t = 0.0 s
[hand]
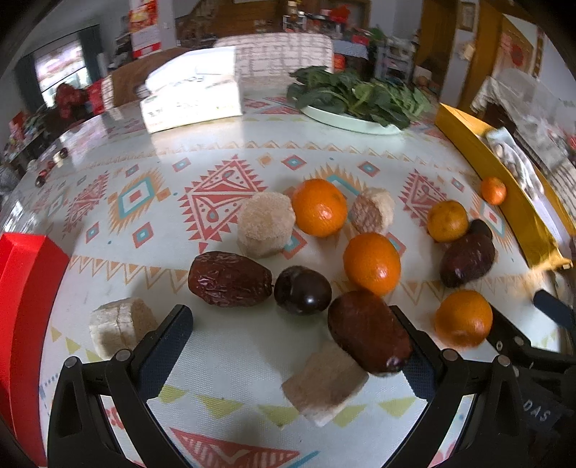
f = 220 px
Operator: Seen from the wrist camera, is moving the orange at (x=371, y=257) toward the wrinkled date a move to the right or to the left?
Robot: left
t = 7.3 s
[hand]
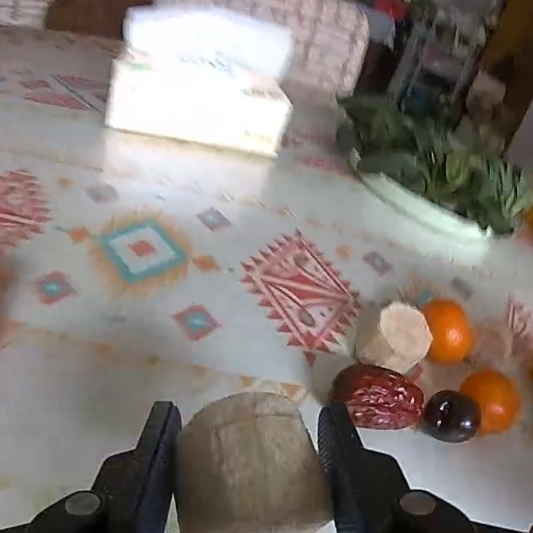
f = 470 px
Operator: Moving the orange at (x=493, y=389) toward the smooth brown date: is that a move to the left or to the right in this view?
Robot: left
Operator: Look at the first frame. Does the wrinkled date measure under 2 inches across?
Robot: yes
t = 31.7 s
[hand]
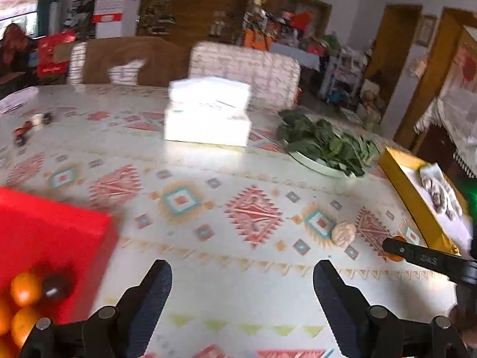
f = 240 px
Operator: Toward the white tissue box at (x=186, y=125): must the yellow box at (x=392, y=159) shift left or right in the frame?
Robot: left
